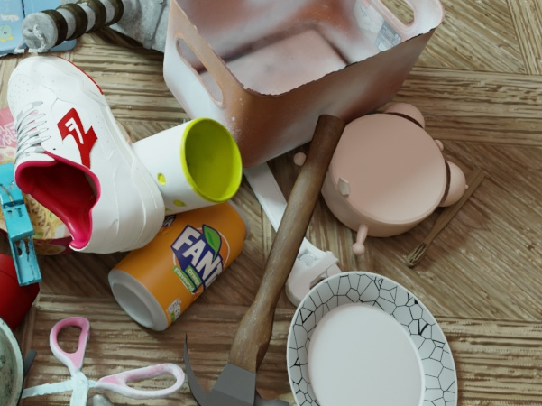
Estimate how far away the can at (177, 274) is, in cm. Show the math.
Edge pixels: (124, 310), (237, 209)
Actual size ≈ 15.4 cm
Size in pixels = √((237 − 124)² + (310 − 209)²) = 152 px
Focal length ≈ 830 px
Distance from the camera = focal length × actual size ÷ size in pixels = 830 × 15.4 ÷ 152 = 84.1 cm
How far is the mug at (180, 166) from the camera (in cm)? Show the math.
Edge pixels: (154, 182), (238, 148)
Actual size ≈ 8.9 cm
Size in pixels = √((238 − 154)² + (182 − 148)²) = 91 px
Distance from the camera = focal length × actual size ÷ size in pixels = 830 × 8.9 ÷ 91 = 81.2 cm
